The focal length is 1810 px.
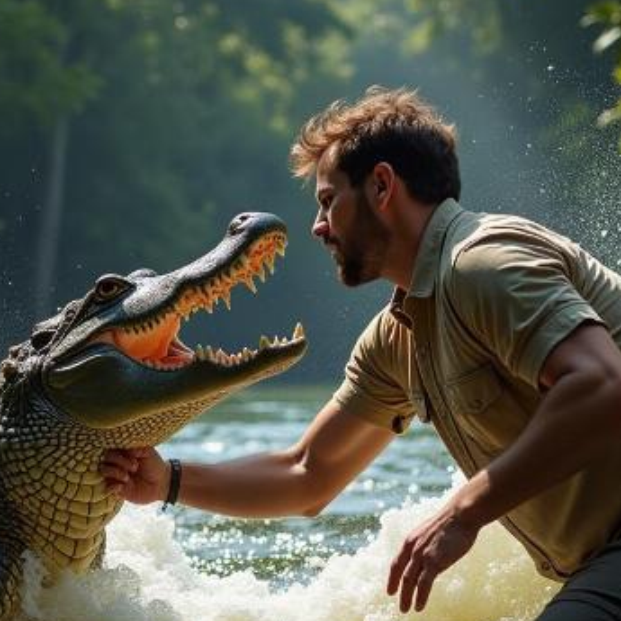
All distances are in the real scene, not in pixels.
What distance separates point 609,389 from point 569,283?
1.32ft

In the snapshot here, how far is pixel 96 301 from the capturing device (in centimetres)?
680

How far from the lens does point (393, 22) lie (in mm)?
79380

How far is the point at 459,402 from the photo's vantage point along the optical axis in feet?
17.9

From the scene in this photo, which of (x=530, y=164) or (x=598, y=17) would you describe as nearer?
(x=598, y=17)

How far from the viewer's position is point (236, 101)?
6096cm

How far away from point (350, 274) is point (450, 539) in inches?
44.7

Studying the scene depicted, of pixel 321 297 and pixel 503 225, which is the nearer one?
pixel 503 225

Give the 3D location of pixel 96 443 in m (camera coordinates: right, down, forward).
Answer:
(-0.79, 0.49, 6.69)

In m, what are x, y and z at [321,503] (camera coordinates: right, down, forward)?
(0.04, 0.69, 6.48)

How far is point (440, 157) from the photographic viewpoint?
5672mm

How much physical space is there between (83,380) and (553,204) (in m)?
25.7

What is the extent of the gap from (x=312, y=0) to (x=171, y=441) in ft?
145

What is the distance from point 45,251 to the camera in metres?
43.9

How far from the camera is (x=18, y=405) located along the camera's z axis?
6.84m

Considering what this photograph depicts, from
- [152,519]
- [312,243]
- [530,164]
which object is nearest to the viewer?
[152,519]

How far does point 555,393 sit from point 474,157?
40.0m

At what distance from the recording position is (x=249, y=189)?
59376 millimetres

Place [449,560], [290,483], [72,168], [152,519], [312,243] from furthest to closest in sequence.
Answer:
[312,243] > [72,168] > [152,519] > [290,483] > [449,560]

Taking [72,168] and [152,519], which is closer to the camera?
[152,519]

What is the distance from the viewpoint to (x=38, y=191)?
149 ft

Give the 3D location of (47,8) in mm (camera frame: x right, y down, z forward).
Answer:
(-6951, -7998, 47951)

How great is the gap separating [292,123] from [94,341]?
59998 mm
